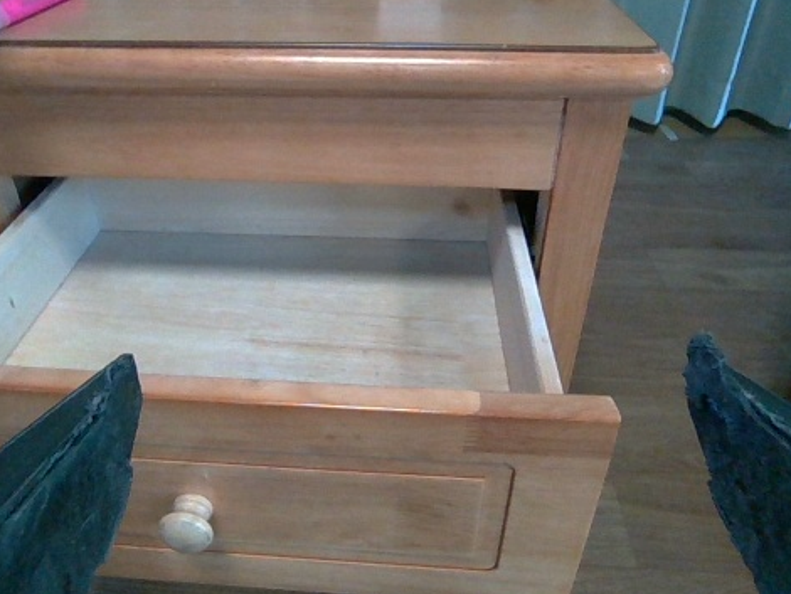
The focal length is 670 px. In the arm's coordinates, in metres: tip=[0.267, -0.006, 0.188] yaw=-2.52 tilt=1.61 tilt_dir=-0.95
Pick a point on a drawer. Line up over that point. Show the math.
Drawer: at (212, 399)
Where the gripper would land: below the picture
Offset right in the picture ~ -0.069 m
Offset up in the picture ~ 0.133 m
Picture right, in the arm's axes = (cos(yaw), sin(yaw)) = (cos(-2.52), sin(-2.52)) = (-0.813, -0.582)
Picture up, in the arm's axes = (-sin(yaw), cos(yaw)) = (0.582, -0.813)
Move = offset right * picture right + offset up * picture up = -0.069 * (-0.813, -0.582) + 0.133 * (0.582, -0.813) = (0.134, -0.068) m
Goal = tip + move = (0.267, -0.006) + (0.134, -0.068) = (0.401, -0.074) m
Length of the move = sqrt(0.134**2 + (-0.068)**2) = 0.150 m
Lined up to begin with (within 0.02 m)? 0.150 >= 0.02, so no
